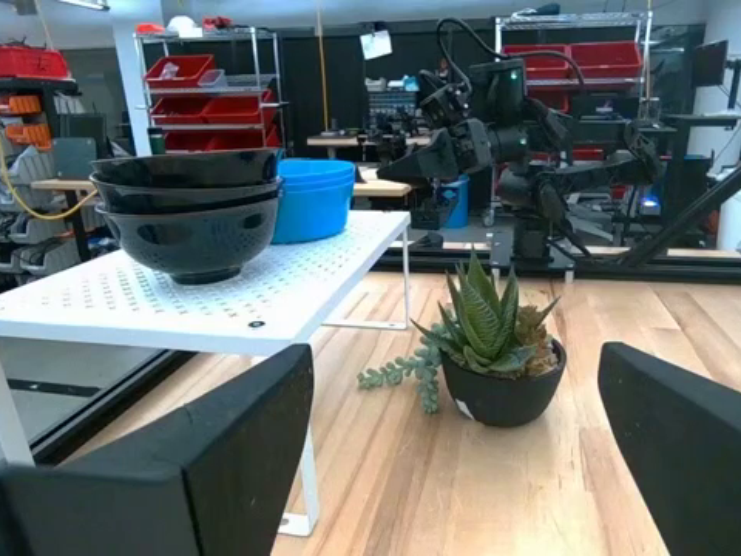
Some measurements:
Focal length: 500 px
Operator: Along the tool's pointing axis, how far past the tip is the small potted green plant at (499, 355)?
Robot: 24.1 cm.
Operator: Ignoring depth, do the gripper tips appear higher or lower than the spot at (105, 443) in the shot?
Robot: Higher.
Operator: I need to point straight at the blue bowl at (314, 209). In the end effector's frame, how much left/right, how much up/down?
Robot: 10.2 cm to the left, 3.4 cm down.
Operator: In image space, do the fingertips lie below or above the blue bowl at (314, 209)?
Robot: Below.
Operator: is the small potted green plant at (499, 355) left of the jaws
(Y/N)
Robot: N.
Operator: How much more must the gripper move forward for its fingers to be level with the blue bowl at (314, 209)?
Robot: 34.3 cm.
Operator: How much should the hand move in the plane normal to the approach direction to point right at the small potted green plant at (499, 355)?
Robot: 5.2 cm to the right, 12.5 cm down.
